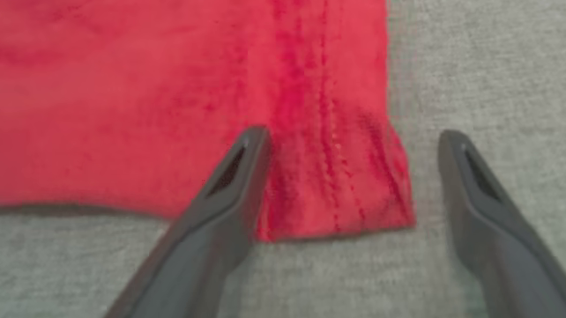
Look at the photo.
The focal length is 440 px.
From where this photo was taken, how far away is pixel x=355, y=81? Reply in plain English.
Along the camera's viewing axis, pixel x=355, y=81 is 10.8 centimetres out.
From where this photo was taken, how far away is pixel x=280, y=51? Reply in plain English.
Along the camera's viewing axis, pixel x=280, y=51 is 11.8 centimetres out.
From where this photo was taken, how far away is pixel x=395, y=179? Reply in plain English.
Along the camera's viewing axis, pixel x=395, y=179 is 9.7 centimetres out.
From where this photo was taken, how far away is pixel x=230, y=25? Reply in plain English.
Along the camera's viewing axis, pixel x=230, y=25 is 12.7 centimetres out.
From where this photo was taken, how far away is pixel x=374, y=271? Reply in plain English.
Along the camera's viewing axis, pixel x=374, y=271 is 8.8 centimetres out.
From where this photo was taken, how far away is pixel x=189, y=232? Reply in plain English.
Along the camera's viewing axis, pixel x=189, y=232 is 8.1 centimetres out.
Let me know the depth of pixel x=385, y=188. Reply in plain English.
Relative to the camera, pixel x=385, y=188 sits at a depth of 9.7 centimetres.
